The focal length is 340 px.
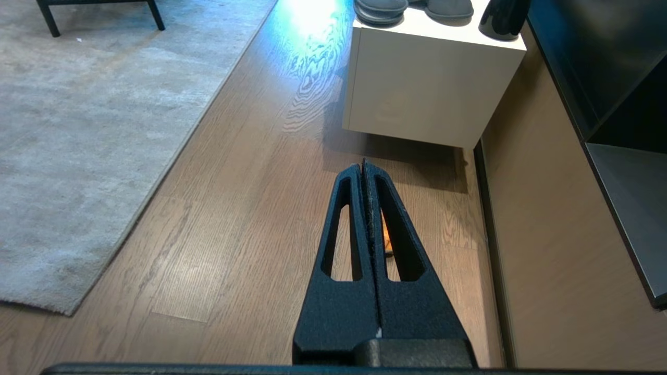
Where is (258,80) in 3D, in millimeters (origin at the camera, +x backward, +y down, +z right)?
(-1271, -406, -272)

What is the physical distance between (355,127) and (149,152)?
2.025 ft

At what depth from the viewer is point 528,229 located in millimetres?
700

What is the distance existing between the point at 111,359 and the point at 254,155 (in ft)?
1.99

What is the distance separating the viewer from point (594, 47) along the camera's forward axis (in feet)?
1.96

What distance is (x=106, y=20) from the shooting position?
1469mm

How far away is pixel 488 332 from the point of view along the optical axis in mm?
728

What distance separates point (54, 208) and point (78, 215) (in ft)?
0.25

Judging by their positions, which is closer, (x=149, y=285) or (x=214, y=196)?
(x=149, y=285)

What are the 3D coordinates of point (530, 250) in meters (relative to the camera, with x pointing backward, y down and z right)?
(-0.678, 0.132, 0.414)

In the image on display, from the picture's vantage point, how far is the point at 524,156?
2.505ft

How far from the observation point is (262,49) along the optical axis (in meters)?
1.41

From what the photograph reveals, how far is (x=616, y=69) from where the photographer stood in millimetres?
538

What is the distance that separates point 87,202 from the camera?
0.87 metres

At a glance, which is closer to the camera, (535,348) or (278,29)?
(535,348)

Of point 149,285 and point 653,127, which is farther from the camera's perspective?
point 149,285

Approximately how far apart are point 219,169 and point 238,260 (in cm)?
30.6

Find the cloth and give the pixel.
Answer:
(385, 240)
